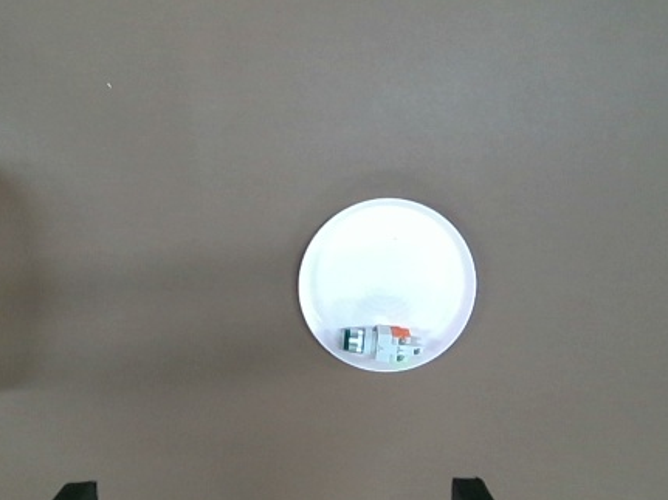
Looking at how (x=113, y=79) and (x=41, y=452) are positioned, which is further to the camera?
(x=41, y=452)

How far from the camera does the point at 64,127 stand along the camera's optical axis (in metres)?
0.624

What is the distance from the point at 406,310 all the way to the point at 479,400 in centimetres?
13.2

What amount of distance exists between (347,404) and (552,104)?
1.254 feet

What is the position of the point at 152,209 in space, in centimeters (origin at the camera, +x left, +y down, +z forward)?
(19.3, -4.2, 63.5)

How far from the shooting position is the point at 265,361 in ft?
2.149

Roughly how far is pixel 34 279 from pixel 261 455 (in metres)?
0.319

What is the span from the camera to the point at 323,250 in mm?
631

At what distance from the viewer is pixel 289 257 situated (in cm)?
64.0

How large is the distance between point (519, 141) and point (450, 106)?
3.17 inches

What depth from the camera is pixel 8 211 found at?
636 mm

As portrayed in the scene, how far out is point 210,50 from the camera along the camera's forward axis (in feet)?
2.012

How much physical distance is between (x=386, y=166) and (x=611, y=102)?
23.4 centimetres

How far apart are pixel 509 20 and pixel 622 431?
0.456 m

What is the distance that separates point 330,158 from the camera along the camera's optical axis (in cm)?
62.7

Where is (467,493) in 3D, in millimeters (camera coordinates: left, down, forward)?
(-34, 62, 151)

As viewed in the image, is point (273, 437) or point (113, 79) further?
point (273, 437)

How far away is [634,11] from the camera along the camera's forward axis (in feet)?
1.988

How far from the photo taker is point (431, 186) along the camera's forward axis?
62.9 centimetres

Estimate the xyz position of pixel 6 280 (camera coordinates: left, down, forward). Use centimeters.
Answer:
(36.1, 3.4, 64.6)
